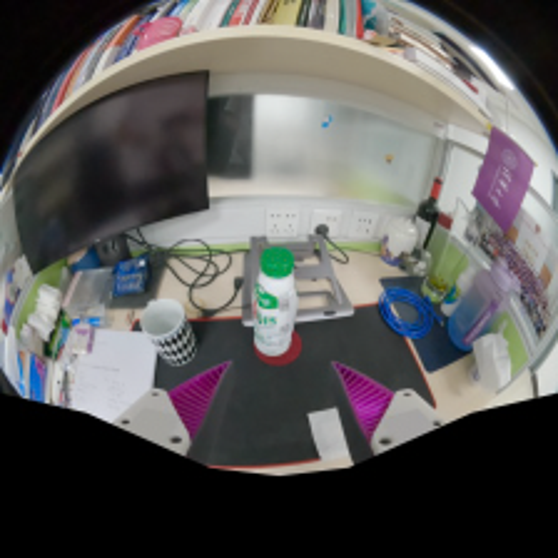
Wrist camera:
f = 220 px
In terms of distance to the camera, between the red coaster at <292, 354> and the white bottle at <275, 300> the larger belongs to the red coaster.
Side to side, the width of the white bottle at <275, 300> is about 5 cm.
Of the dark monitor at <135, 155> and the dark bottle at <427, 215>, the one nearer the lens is the dark monitor.
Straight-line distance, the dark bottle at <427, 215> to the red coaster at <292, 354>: 51 cm.
